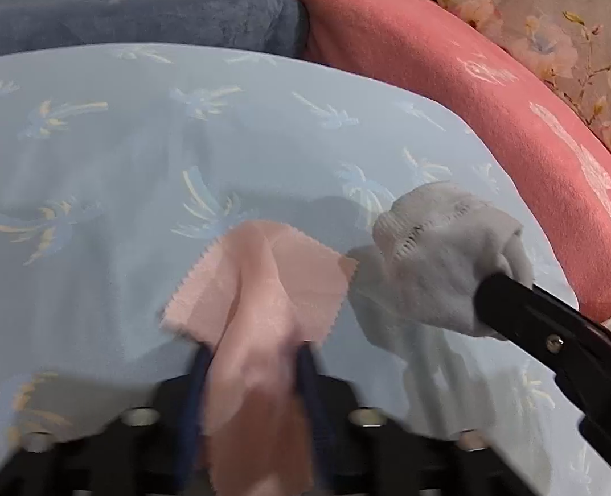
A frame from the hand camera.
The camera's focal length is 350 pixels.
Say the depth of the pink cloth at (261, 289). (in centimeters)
13.0 centimeters.
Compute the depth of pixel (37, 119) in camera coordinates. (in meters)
0.154 meters.
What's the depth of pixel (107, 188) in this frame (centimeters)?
14.5 centimeters.
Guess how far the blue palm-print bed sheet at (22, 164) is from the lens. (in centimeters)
13.5 centimeters.
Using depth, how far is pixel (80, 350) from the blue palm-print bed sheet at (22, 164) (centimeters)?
11.1 centimeters.
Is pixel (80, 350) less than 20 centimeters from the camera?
Yes.
